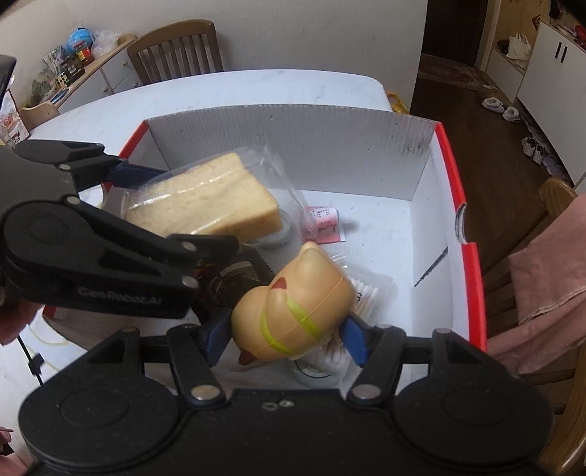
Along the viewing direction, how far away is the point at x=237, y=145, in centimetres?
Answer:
25.2 cm
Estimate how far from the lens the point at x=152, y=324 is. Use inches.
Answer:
9.1 in
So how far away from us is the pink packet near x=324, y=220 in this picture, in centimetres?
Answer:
24.7 cm
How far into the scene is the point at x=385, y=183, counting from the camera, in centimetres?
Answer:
26.2 cm
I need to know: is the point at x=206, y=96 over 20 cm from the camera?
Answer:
yes
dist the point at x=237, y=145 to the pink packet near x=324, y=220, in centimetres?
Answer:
11.2 cm
